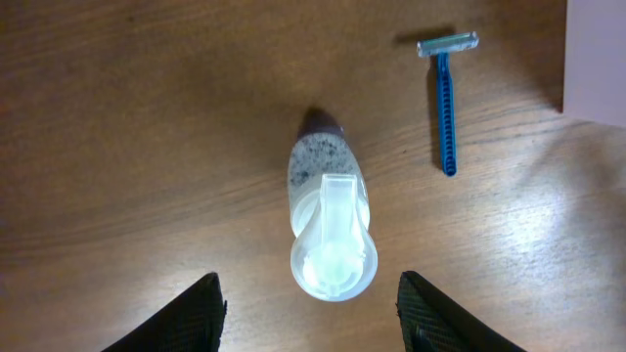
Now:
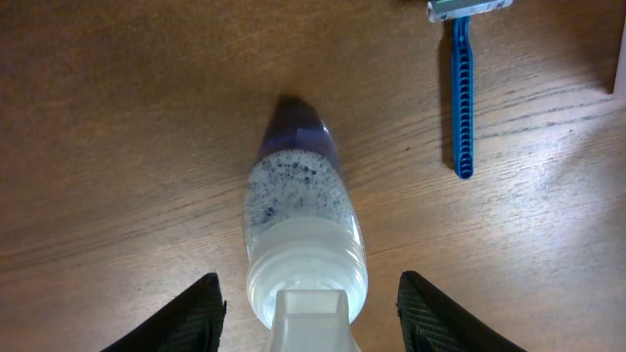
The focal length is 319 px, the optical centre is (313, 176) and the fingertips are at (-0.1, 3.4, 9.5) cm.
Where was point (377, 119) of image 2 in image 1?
[381, 128]
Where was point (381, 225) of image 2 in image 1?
[385, 215]
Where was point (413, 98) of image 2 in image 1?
[408, 112]
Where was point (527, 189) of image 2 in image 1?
[503, 188]
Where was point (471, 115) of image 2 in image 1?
[453, 126]
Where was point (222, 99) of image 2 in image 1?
[265, 109]
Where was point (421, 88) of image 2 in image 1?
[414, 105]
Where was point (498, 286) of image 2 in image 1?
[484, 274]
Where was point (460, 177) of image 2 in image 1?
[447, 176]
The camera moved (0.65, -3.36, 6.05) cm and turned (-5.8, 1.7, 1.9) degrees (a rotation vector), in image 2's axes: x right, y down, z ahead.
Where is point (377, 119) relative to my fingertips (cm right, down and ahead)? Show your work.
In image 1: (381, 128)
Lens distortion: small
With the camera's turn undone = (381, 128) rotated by (5.8, -1.7, -1.9) degrees = (370, 93)
Parallax in y = 93 - 119 = -26 px
Pixels from centre = 93 - 176 = -83 px
Depth = (focal length * move down - pixels from centre * move ahead) / parallax = (319 * (-3.36) - (-83) * 6.05) / (-26) = (-1071.84 - (-502.15)) / (-26) = -569.69 / (-26) = 21.9 cm
Right of the camera = (x - centre x) * depth / focal length = (377 - 313) * 21.9 / 319 = 4.4 cm
Down from the camera = (y - centre y) * depth / focal length = (119 - 176) * 21.9 / 319 = -3.9 cm
Offset = (right, down, depth) - fingertips = (4.4, -3.9, 21.9) - (-0.1, 3.4, 9.5) = (4.5, -7.3, 12.4) cm
Between the fingers? no
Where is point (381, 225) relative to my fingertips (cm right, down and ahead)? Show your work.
In image 1: (385, 215)
Lens distortion: small
With the camera's turn undone = (385, 215) rotated by (5.8, -1.7, -1.9) degrees = (375, 180)
Parallax in y = 180 - 225 = -45 px
Pixels from centre = 180 - 176 = 4 px
Depth = (focal length * move down - pixels from centre * move ahead) / parallax = (319 * (-3.36) - 4 * 6.05) / (-45) = (-1071.84 - 24.2) / (-45) = -1096.04 / (-45) = 24.4 cm
Right of the camera = (x - centre x) * depth / focal length = (381 - 313) * 24.4 / 319 = 5.2 cm
Down from the camera = (y - centre y) * depth / focal length = (225 - 176) * 24.4 / 319 = 3.7 cm
Offset = (right, down, depth) - fingertips = (5.2, 3.7, 24.4) - (-0.1, 3.4, 9.5) = (5.3, 0.3, 14.9) cm
Between the fingers? no
